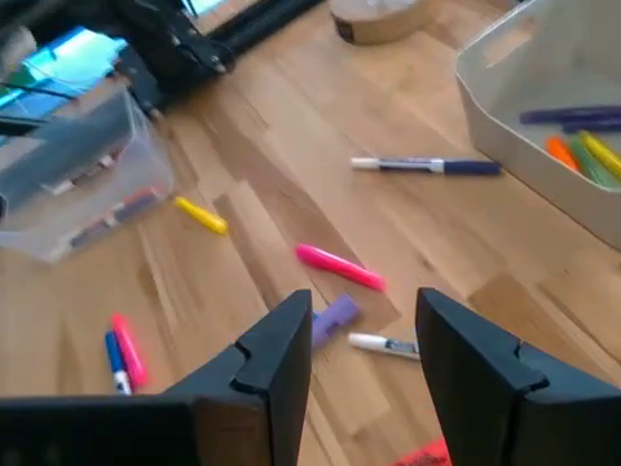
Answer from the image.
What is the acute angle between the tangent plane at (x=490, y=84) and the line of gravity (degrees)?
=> 8 degrees
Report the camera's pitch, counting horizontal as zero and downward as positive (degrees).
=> 51 degrees
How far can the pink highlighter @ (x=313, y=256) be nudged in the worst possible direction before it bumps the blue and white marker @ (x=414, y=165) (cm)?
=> 9 cm
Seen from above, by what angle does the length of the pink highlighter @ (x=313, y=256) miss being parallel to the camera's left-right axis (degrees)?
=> 31 degrees
